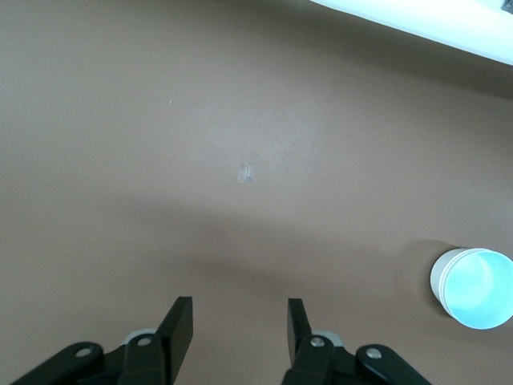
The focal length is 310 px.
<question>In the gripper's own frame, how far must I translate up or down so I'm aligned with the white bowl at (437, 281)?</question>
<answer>100mm down.</answer>
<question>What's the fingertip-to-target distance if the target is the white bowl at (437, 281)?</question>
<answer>442mm.</answer>
